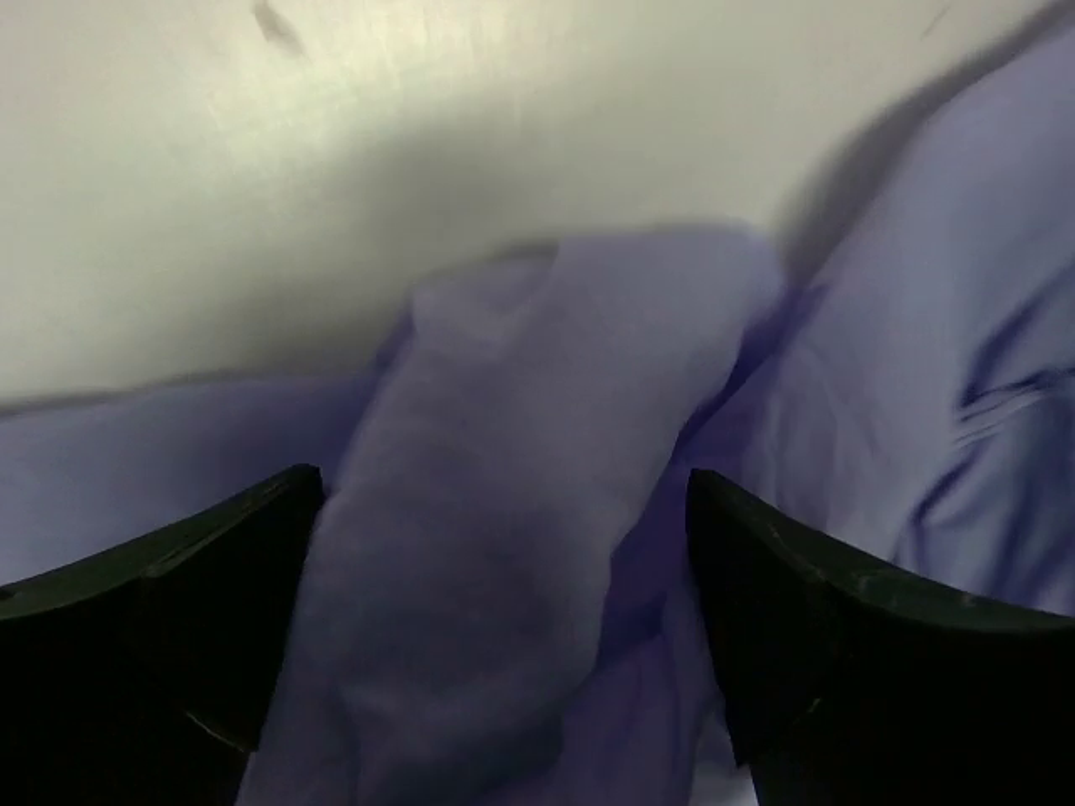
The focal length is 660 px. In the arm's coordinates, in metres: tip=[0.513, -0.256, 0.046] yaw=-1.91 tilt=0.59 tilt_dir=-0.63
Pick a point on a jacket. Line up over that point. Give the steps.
Jacket: at (506, 573)
Where the gripper would land: (501, 483)
Offset right in the image ~ -0.005 m
Offset up in the image ~ 0.001 m
Image right, in the arm's axes = (cos(yaw), sin(yaw)) = (cos(-1.91), sin(-1.91)) = (-0.333, -0.943)
Image up, in the arm's axes = (-sin(yaw), cos(yaw)) = (0.943, -0.333)
Move = offset right * image right + offset up * image up = -0.005 * (-0.333, -0.943) + 0.001 * (0.943, -0.333) = (0.003, 0.004) m
New position = tip + move = (0.513, -0.256) + (0.003, 0.004) = (0.516, -0.252) m
Length of the move = sqrt(0.003**2 + 0.004**2) = 0.005 m
Already lined up (within 0.02 m)? 0.005 < 0.02, so yes
